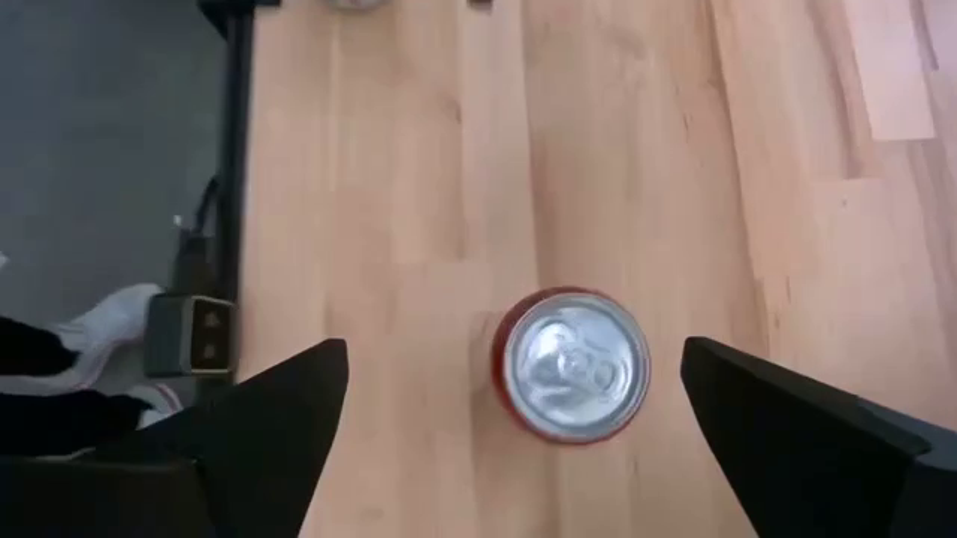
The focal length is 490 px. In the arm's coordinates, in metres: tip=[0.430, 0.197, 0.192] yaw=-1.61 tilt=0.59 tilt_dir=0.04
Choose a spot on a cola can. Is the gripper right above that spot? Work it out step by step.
Cola can: pixel (570, 345)
Spot straight below the gripper: (513, 366)
Gap right in the picture ≈ 0.022 m
Gap up in the picture ≈ 0.007 m
Picture right, in the arm's axes = (cos(yaw), sin(yaw)) = (cos(-1.61), sin(-1.61)) = (-0.039, -0.999)
Picture up, in the arm's axes = (-sin(yaw), cos(yaw)) = (0.999, -0.039)
Move = gap right * picture right + gap up * picture up = 0.022 * (-0.039, -0.999) + 0.007 * (0.999, -0.039) = (0.006, -0.022) m
Goal = tip + move = (0.430, 0.197) + (0.006, -0.022) = (0.436, 0.175) m
Length of the move = sqrt(0.006^2 + (-0.022)^2) = 0.023 m
Lined up (within 0.02 m)? 0.023 >= 0.02, so no
